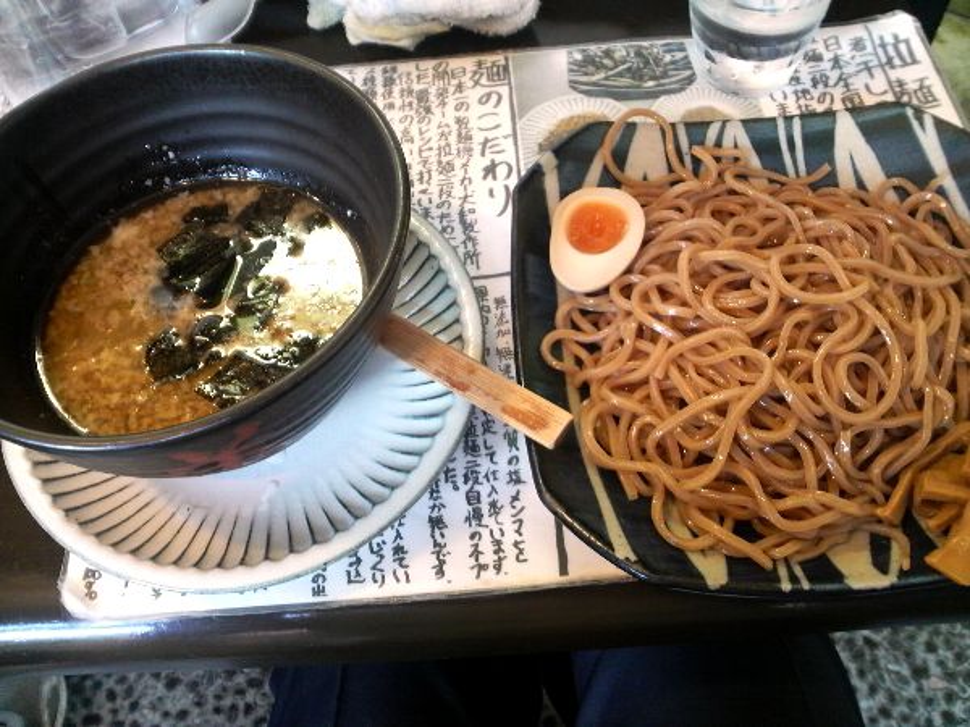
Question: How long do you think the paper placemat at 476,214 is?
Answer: 17.3 in

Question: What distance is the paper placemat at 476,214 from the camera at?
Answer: 21.6 in

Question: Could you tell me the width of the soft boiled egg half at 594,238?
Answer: 1.7 in

